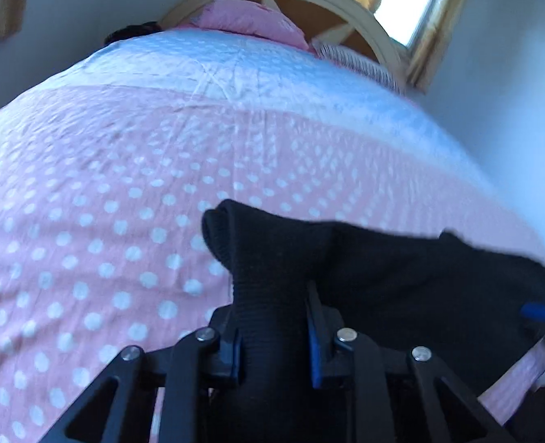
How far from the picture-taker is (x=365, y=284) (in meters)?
0.151

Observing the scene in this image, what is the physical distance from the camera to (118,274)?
0.367 ft

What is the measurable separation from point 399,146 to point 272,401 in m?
0.470

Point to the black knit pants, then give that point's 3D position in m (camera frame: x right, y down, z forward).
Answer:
(385,272), at (0.079, 0.036, 0.160)

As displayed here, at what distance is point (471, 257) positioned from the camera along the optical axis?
212mm

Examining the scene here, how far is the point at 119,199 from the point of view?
14.3 cm

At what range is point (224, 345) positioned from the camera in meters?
0.076

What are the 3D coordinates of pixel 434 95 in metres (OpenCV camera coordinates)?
(1.433, -1.120, 1.664)

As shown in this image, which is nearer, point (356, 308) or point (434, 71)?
point (356, 308)

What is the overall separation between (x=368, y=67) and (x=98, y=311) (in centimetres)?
171.5

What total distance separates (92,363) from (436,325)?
8.46 inches

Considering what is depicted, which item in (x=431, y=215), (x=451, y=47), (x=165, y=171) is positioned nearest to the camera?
(x=165, y=171)

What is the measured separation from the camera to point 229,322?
0.284 feet

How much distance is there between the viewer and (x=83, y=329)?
8.5 centimetres

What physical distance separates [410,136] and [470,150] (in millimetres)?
1727

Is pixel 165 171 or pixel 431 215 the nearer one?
pixel 165 171

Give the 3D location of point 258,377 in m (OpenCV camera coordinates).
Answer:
(-0.005, 0.052, 0.072)

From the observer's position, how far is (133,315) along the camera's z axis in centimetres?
10.2
